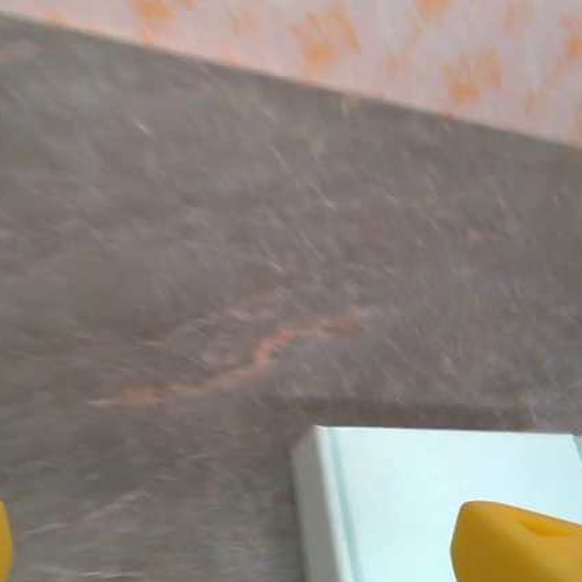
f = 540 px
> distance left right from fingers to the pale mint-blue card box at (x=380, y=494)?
Right: 2.6 in
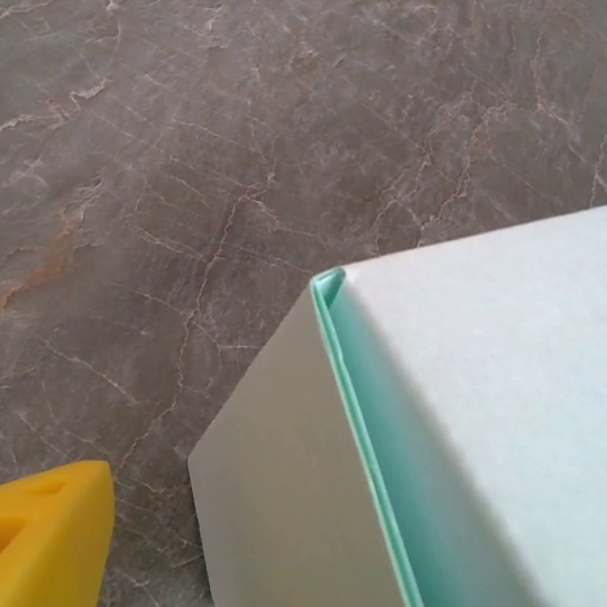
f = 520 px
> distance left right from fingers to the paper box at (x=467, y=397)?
Right: 0.9 in
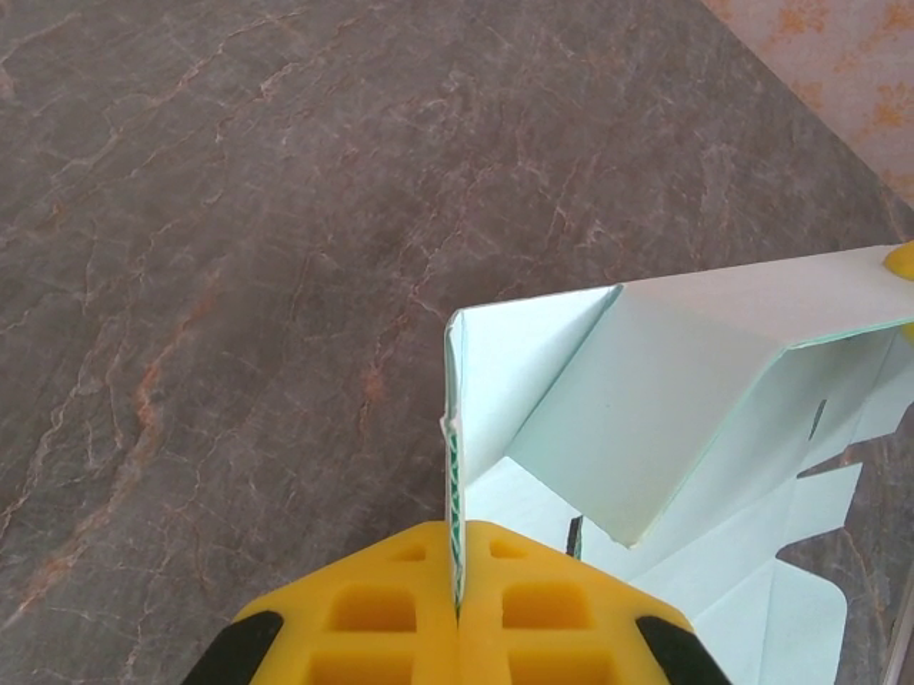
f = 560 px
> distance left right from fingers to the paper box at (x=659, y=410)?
Right: 1.7 in
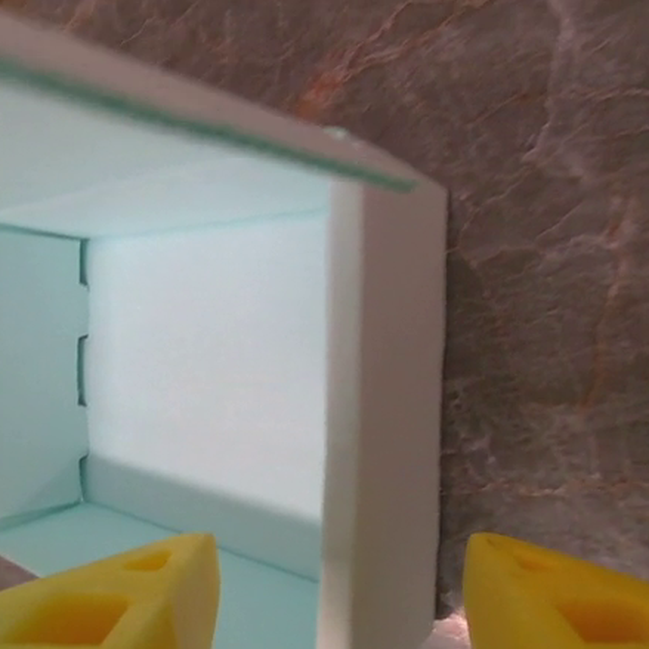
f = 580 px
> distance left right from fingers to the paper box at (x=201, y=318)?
Left: 1.7 in
